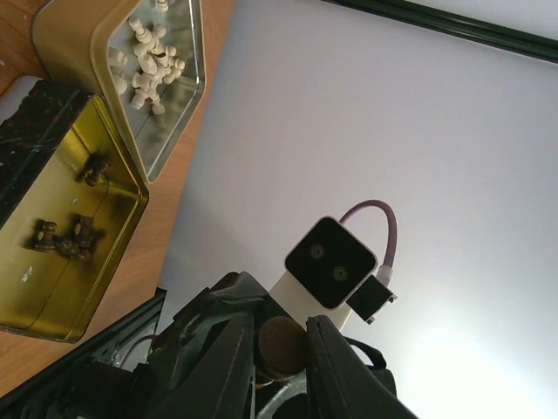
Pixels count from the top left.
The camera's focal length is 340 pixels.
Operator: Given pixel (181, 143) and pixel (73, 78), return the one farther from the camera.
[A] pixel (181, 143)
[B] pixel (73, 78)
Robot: [A]
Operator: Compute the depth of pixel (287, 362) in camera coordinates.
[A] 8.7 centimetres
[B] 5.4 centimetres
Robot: [A]
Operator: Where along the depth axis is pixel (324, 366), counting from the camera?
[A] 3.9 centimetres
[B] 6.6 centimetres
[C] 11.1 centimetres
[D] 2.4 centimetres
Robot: [B]
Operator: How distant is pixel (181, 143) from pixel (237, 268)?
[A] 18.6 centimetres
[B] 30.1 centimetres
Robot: [B]
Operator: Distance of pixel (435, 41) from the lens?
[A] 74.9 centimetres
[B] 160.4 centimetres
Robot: [A]
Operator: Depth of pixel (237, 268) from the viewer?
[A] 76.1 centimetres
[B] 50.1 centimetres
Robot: [A]
